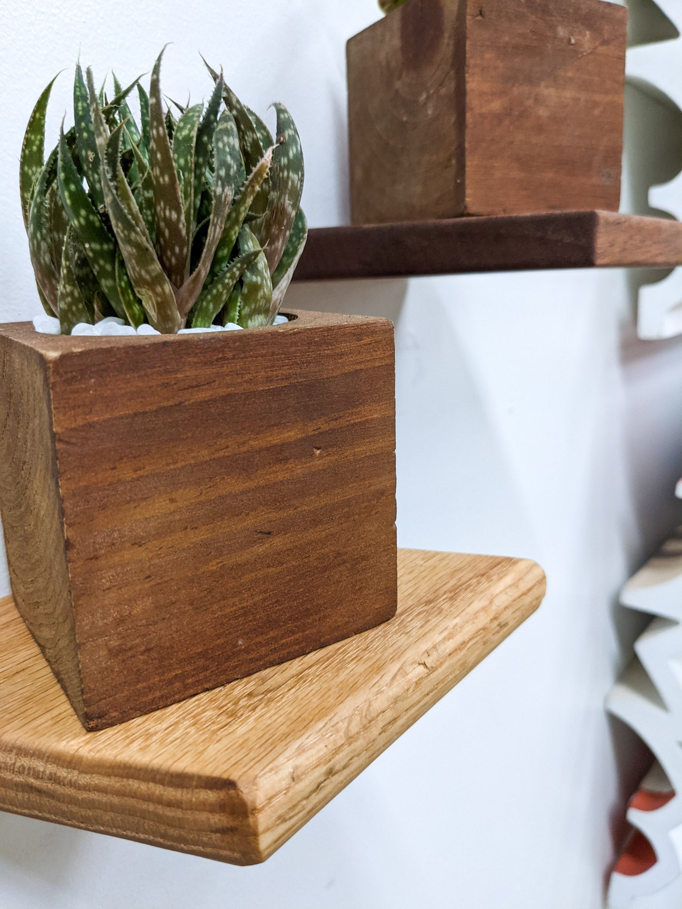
depth from camera for the pointed succulent leaf at pixel x=166, y=191
Tell me briefly.
Close to 29.5 centimeters.

